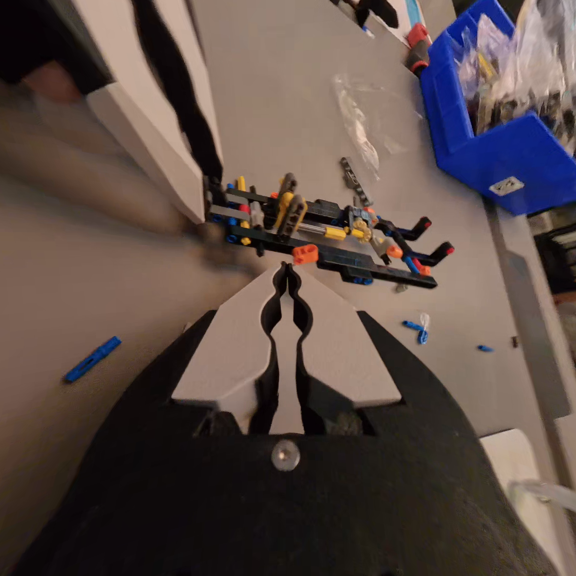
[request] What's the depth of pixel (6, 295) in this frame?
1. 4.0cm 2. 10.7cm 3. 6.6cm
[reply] 2
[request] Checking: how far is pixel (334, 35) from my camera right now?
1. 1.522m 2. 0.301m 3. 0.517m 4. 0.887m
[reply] 2
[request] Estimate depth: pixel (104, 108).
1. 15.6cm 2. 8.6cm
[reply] 2
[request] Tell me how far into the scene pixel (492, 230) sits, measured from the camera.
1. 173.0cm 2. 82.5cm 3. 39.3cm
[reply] 3
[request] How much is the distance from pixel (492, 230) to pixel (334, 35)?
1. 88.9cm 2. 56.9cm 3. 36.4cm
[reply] 3
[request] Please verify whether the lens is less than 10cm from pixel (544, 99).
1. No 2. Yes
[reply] 1
